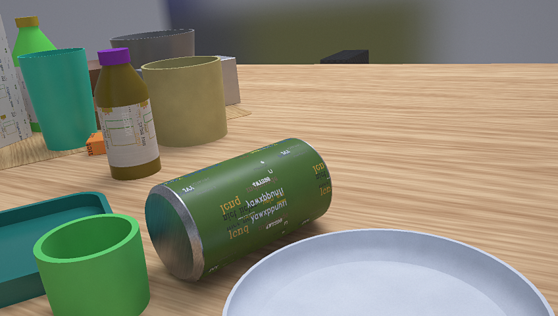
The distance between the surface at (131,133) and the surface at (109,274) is 9.8 in.
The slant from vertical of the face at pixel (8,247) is 90°.
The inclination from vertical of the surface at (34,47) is 29°.
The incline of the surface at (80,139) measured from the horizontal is 85°.
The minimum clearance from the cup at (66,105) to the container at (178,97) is 3.0 in.
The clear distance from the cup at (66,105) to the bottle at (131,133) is 4.5 in.
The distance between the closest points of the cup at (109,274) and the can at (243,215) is 0.6 in.
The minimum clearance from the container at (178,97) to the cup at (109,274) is 11.1 in.
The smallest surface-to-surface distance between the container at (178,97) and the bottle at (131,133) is 1.9 in.
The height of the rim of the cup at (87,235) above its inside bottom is 1.6 in.
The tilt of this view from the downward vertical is 71°.
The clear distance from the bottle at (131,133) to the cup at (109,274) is 7.6 in.
